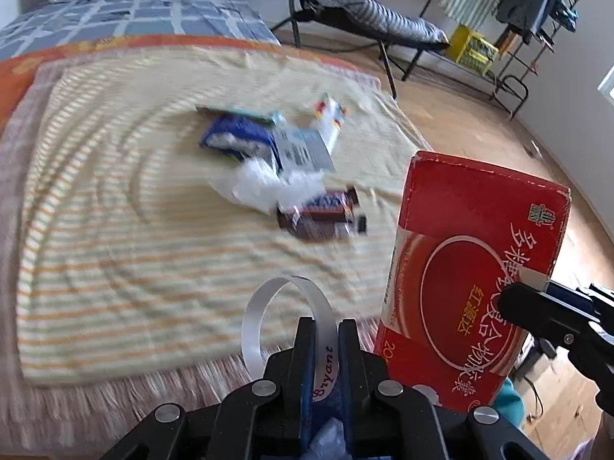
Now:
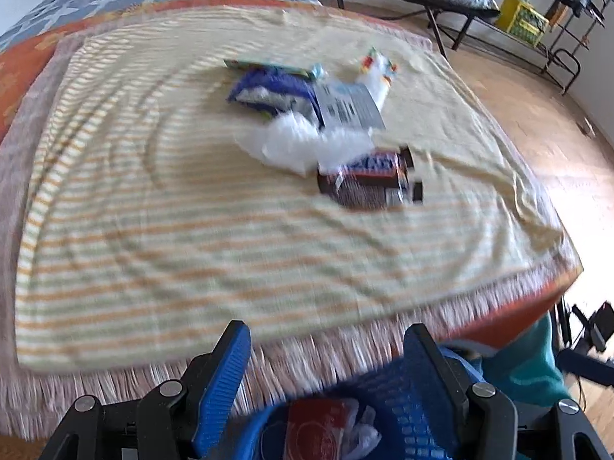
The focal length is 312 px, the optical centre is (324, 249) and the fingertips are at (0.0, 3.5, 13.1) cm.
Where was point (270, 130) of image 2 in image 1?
[239, 174]
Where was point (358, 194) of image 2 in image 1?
[312, 228]
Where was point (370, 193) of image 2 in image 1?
[322, 227]
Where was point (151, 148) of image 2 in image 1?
[134, 187]
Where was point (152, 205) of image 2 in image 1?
[139, 238]
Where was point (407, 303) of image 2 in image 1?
[355, 317]
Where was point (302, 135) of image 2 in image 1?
[266, 180]
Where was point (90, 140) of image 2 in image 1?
[78, 175]
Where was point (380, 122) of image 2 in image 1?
[330, 164]
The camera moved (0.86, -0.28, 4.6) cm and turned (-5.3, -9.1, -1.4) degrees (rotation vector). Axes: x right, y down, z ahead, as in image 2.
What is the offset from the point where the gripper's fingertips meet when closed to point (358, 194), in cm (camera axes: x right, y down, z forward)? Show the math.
In image 1: (312, 228)
Lens distortion: small
Without the rotation = (312, 228) rotated by (5.3, 9.1, 1.4) degrees = (363, 199)
Disparity in x = 363 - 358 = 5 px, too small to triangulate
Depth by eye: about 23.5 cm
Right of the camera = (x - centre x) * depth / focal length = (358 - 324) * 23.5 / 312 = 2.6 cm
Down from the camera = (y - centre y) * depth / focal length = (194 - 249) * 23.5 / 312 = -4.1 cm
From the fingertips = (right, down, depth) - fingertips = (2.6, -4.1, 23.5) - (0.0, 3.5, 13.1) = (2.6, -7.6, 10.4) cm
Between the fingers? no
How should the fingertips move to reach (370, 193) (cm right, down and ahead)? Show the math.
In image 1: (322, 227)
Lens distortion: small
Without the rotation = (322, 227) rotated by (5.3, 9.1, 1.4) degrees = (373, 198)
Disparity in y = 198 - 193 = 5 px, too small to triangulate
Depth by eye: about 23.7 cm
Right of the camera = (x - centre x) * depth / focal length = (370 - 324) * 23.7 / 312 = 3.5 cm
Down from the camera = (y - centre y) * depth / focal length = (193 - 249) * 23.7 / 312 = -4.3 cm
From the fingertips = (right, down, depth) - fingertips = (3.5, -4.3, 23.7) - (0.0, 3.5, 13.1) = (3.5, -7.8, 10.6) cm
Between the fingers? no
